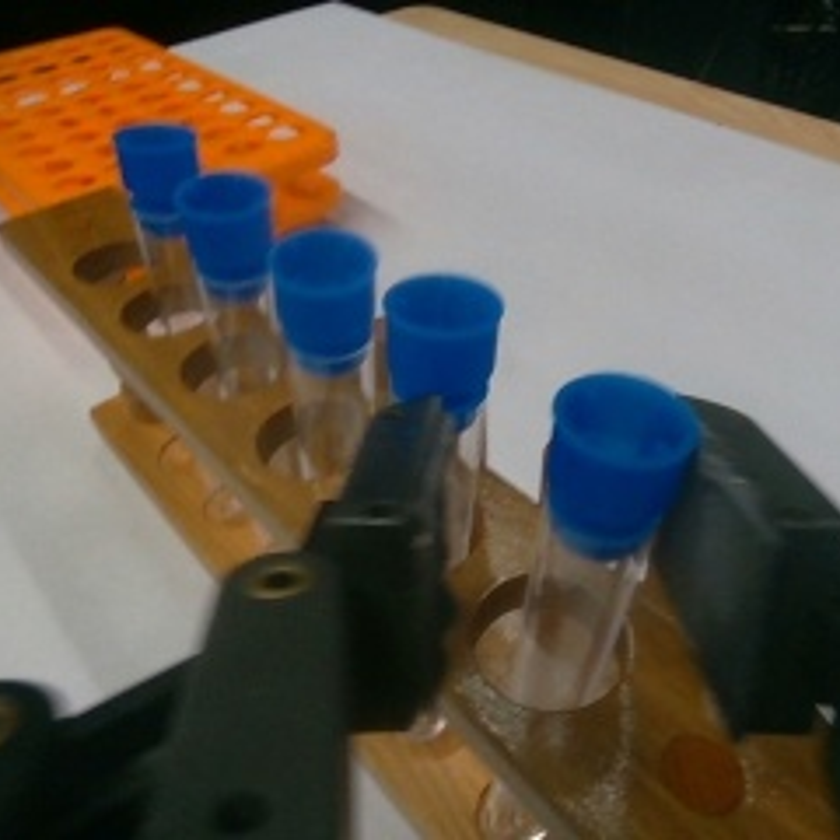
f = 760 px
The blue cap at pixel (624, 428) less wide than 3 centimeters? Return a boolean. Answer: true
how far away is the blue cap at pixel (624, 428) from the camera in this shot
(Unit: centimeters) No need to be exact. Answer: about 8 centimeters
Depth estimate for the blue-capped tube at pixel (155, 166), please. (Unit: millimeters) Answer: about 147 millimeters
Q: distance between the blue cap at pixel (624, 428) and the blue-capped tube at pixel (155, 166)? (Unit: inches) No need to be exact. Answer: about 5 inches
